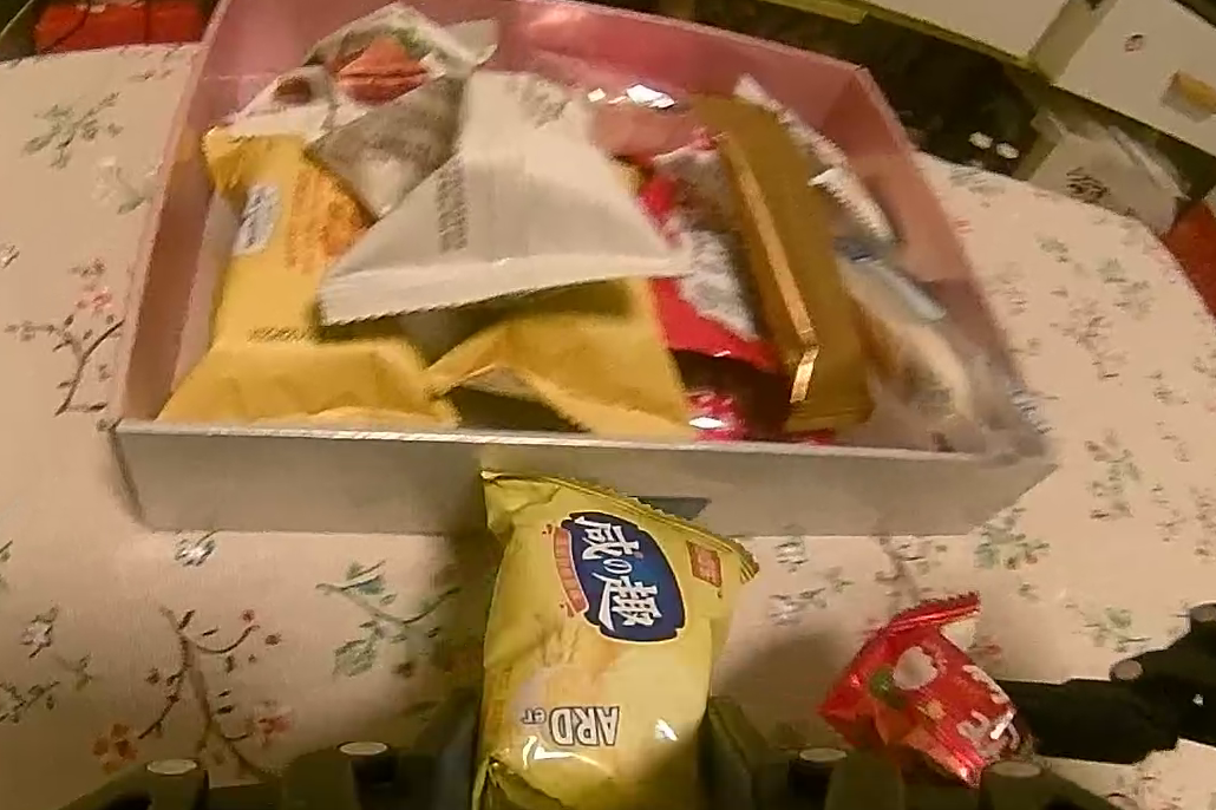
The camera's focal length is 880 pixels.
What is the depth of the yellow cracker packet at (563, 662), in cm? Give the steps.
Actual size ≈ 3.8 cm
Opposite edges: (484, 650), (708, 684)
Size in pixels = √((708 − 484)² + (684 − 650)²) = 227 px
Distance = focal length × actual size ÷ size in pixels = 880 × 3.8 ÷ 227 = 14.7 cm
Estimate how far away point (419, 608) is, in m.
0.21
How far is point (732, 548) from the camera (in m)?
0.18
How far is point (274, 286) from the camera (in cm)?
18.9
